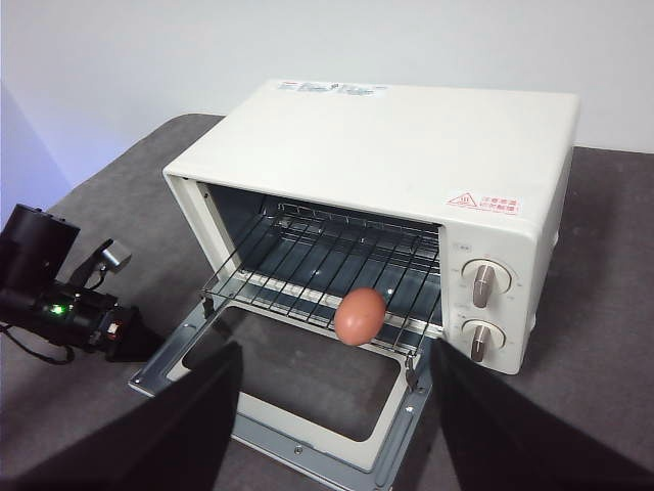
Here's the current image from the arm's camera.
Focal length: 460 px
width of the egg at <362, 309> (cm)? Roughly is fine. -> I'd say 4 centimeters.
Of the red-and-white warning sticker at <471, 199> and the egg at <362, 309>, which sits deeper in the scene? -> It would be the egg.
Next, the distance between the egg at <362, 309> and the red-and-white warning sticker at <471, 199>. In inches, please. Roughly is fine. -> ~6 inches
